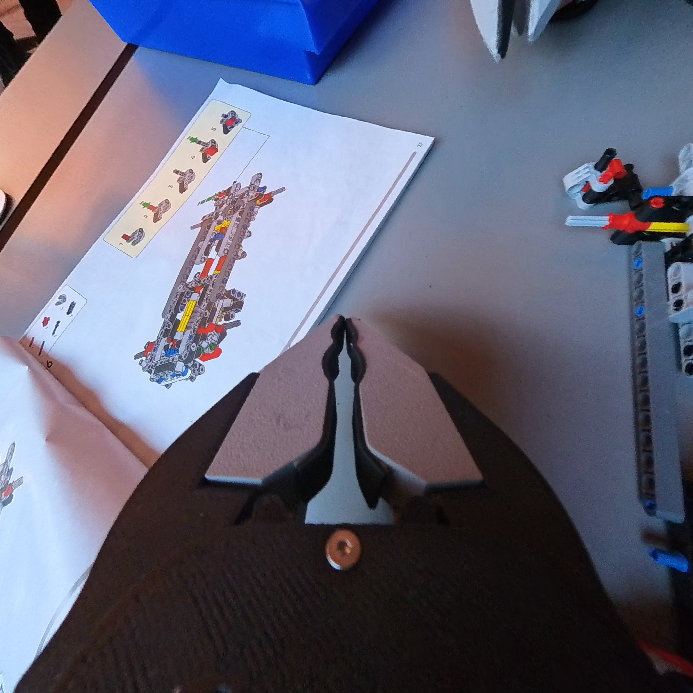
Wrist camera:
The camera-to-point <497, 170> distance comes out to 6.8 inches.
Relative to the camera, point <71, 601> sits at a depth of 4.4 inches.
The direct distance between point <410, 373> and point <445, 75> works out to 9.2 inches.
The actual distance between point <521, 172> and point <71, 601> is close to 11.6 inches.
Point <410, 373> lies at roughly 3.8 inches from the camera.
